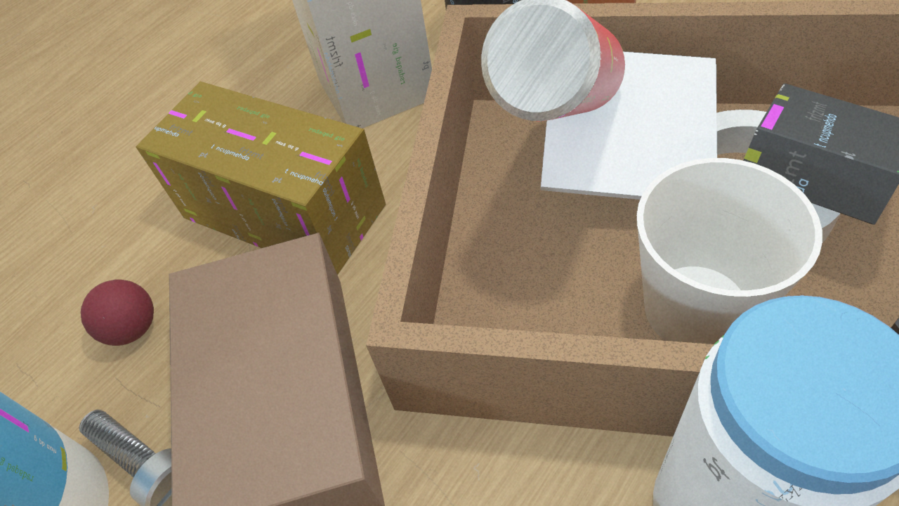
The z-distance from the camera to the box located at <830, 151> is 34.4 cm.
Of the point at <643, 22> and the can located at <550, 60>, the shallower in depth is the can located at <550, 60>.
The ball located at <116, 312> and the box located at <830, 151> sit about 39.5 cm from each other.
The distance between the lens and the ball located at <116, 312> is 39.7 cm.
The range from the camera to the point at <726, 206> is 36.8 cm.
